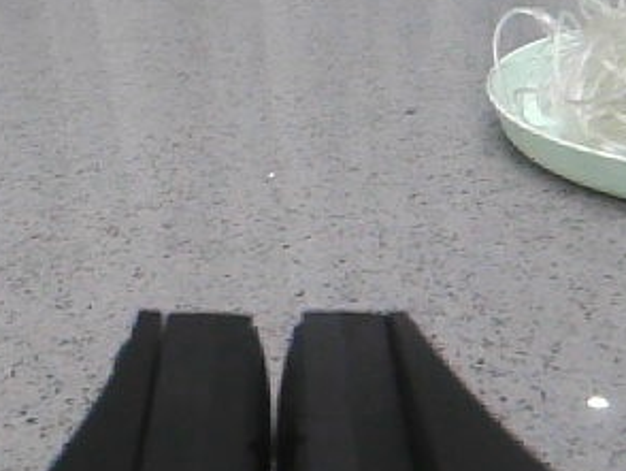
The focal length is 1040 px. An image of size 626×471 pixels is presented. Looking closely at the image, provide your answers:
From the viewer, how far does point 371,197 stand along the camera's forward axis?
0.39 metres

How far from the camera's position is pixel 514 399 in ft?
0.90

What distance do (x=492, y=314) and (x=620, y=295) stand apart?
4.0 cm

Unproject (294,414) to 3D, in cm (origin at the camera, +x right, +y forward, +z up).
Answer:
(-0.2, 10.0, -1.7)

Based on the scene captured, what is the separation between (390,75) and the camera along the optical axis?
0.52 m

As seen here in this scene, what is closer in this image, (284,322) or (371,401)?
(371,401)

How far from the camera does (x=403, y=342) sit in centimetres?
10.9

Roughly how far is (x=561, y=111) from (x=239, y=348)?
0.30 m

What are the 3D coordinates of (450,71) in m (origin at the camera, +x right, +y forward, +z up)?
(0.068, 0.517, 0.082)

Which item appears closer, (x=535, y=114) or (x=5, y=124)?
(x=535, y=114)

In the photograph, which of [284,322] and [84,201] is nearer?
[284,322]

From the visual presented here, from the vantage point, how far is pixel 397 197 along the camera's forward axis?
388mm

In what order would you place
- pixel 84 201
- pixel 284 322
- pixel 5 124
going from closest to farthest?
pixel 284 322
pixel 84 201
pixel 5 124

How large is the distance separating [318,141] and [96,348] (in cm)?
16.8

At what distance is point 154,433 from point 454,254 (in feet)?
0.85

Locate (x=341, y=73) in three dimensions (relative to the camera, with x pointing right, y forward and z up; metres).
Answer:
(0.015, 0.525, 0.082)

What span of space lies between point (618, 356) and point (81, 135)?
271 mm

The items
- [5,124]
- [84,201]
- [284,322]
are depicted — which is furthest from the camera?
[5,124]

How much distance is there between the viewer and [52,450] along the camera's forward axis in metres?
0.27

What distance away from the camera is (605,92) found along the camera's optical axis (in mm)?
369

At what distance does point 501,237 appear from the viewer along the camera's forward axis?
0.35m

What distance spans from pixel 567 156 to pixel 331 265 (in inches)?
3.79

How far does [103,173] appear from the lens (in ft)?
1.40
